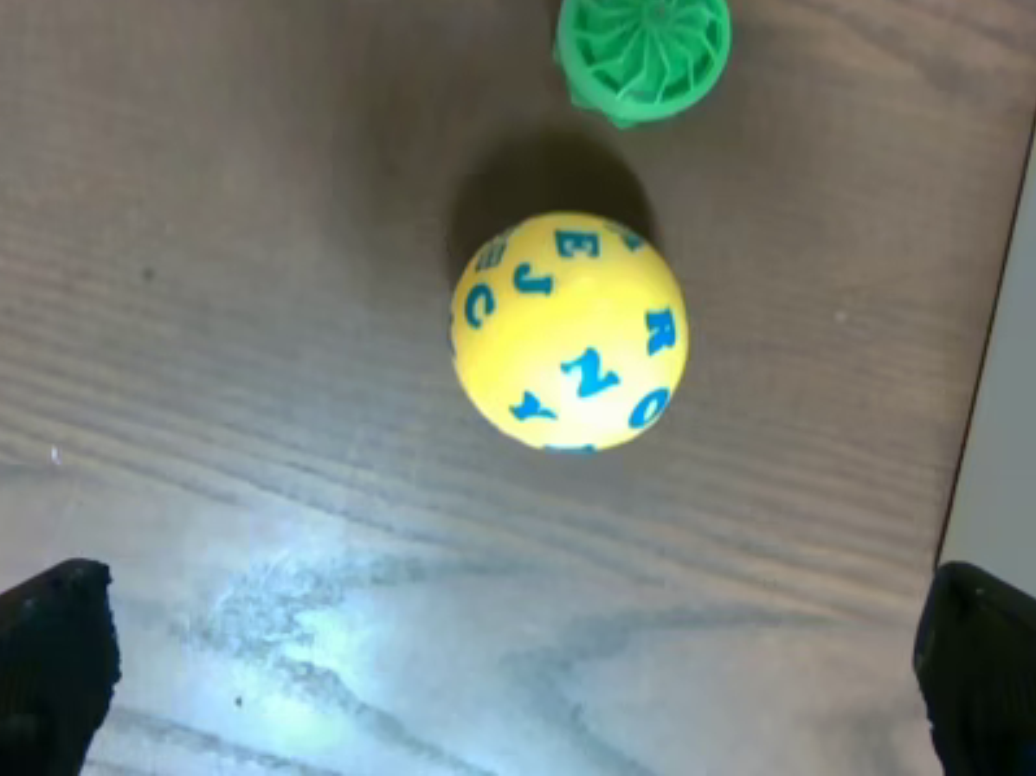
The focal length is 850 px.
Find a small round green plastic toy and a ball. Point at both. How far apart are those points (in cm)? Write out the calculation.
Small round green plastic toy: pixel (645, 9), depth ≈ 24.7 cm
Ball: pixel (569, 323), depth ≈ 20.6 cm
Offset across the image ≈ 9.5 cm
Depth offset = 24.7 − 20.6 = 4.1 cm
Straight-line distance = √(offset across the image² + depth offset²) = √(9.5² + 4.1²) = 10.3 cm
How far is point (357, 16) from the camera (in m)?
0.264
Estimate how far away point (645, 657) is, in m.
0.272
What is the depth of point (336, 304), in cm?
26.4
